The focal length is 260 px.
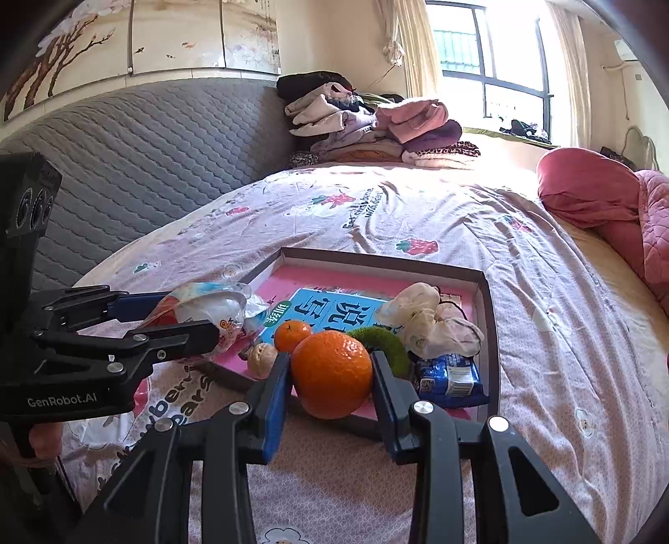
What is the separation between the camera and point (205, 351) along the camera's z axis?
0.418ft

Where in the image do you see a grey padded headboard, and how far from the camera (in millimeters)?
(146,159), 594 millimeters

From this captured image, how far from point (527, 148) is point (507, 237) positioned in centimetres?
253.9

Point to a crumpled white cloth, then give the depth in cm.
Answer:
[427, 319], 18.7 cm

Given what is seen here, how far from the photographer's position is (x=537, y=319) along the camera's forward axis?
239mm

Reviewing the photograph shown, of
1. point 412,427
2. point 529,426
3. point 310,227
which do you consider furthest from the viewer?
point 310,227

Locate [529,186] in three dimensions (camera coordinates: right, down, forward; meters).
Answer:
(0.757, -0.411, 0.706)

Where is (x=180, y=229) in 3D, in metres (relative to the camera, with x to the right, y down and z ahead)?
(-0.426, -0.177, 0.616)

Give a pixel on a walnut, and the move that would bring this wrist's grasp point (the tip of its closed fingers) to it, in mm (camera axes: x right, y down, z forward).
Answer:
[263,360], offset (-61, 22, 83)

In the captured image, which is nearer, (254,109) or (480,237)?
(480,237)

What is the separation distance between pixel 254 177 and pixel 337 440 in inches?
45.93

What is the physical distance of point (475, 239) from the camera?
0.411 meters

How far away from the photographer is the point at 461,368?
179 mm

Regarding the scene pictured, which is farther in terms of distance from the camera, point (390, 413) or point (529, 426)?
point (529, 426)

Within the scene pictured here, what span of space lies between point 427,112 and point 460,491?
1.273 meters

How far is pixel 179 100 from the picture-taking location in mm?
637

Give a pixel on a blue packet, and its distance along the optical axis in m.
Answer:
(450, 376), 0.172 m

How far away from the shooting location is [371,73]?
189.3 cm

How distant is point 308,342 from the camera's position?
108 millimetres

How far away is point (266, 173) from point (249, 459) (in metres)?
1.282

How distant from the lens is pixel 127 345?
0.275 feet
